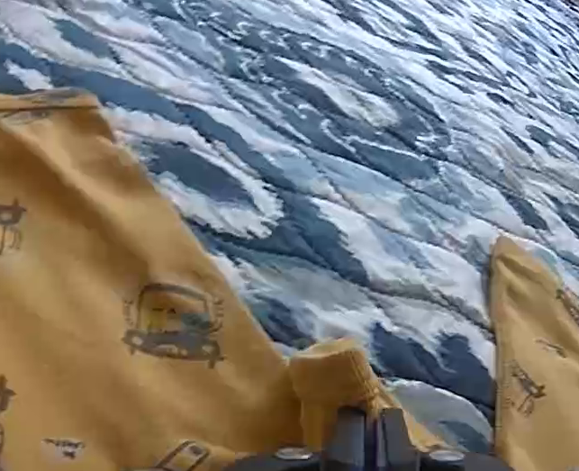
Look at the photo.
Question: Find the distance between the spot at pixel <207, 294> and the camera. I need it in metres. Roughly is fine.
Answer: about 0.21 m

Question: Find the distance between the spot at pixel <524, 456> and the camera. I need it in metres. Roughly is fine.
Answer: about 0.23 m

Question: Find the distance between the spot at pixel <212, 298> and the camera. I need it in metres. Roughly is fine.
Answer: about 0.21 m

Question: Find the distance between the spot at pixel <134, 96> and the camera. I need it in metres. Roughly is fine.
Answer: about 0.28 m

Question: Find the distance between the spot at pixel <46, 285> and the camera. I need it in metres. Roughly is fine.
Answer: about 0.19 m

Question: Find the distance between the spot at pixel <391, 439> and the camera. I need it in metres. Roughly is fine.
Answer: about 0.11 m

